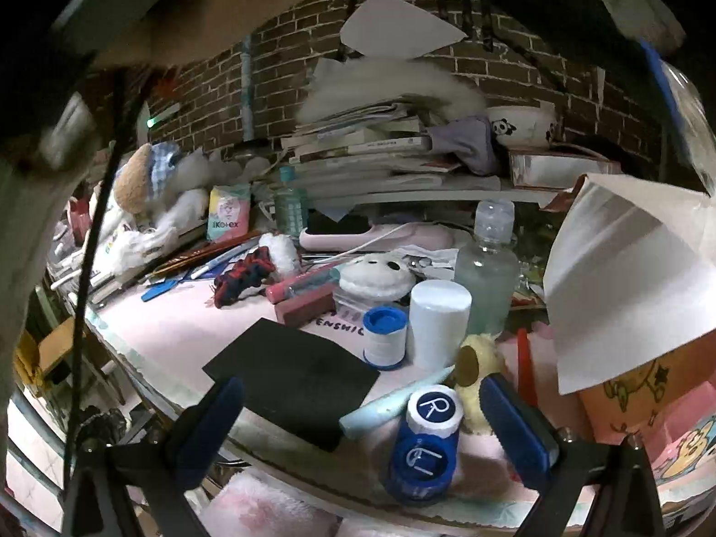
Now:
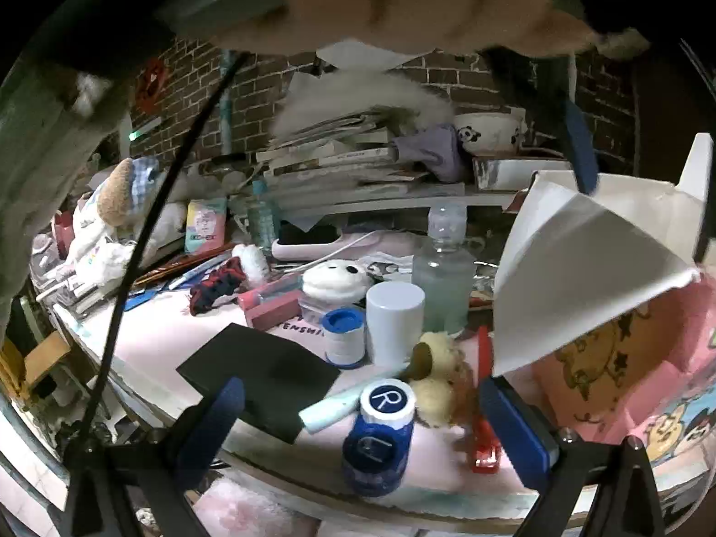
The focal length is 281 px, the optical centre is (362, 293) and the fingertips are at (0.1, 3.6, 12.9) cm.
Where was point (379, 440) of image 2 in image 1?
[429, 452]
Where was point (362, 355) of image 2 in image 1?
[402, 356]
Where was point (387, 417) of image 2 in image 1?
[436, 426]
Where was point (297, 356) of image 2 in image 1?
[334, 357]
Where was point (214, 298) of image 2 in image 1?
[241, 290]
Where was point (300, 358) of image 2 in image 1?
[337, 359]
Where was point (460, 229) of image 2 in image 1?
[508, 228]
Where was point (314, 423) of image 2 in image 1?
[355, 429]
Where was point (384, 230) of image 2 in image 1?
[417, 222]
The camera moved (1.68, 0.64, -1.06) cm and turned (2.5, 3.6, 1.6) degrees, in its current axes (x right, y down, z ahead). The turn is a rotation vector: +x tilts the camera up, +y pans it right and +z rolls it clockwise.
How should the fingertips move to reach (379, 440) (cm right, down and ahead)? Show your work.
In image 1: (429, 452)
Lens distortion: too large to triangulate
Estimated depth: about 11.5 cm
Right of the camera: about 0.8 cm
Down from the camera: about 6.7 cm
Offset = (right, down, depth) - fingertips = (0.8, 6.7, 11.5) - (0.1, 3.6, 12.9) = (0.7, 3.1, -1.4) cm
Between the fingers? no
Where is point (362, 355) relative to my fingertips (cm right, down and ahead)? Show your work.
In image 1: (402, 356)
Lens distortion: small
Without the rotation = (402, 356) rotated by (-2.5, -3.6, -1.6) degrees = (386, 368)
Disparity in x = 386 - 362 = 24 px
Pixels from centre = 386 - 362 = 24 px
Depth = (focal length * move right - pixels from centre * move ahead) / disparity = (281 * 1.68 - 24 * (-1.06)) / 24 = (472.08 - (-25.44)) / 24 = 497.52 / 24 = 20.7 cm
Right of the camera = (x - centre x) * depth / focal length = (362 - 362) * 20.7 / 281 = 0.0 cm
Down from the camera = (y - centre y) * depth / focal length = (355 - 293) * 20.7 / 281 = 4.6 cm
Offset = (right, down, depth) - fingertips = (0.0, 4.6, 20.7) - (0.1, 3.6, 12.9) = (-0.1, 1.0, 7.8) cm
Between the fingers? no
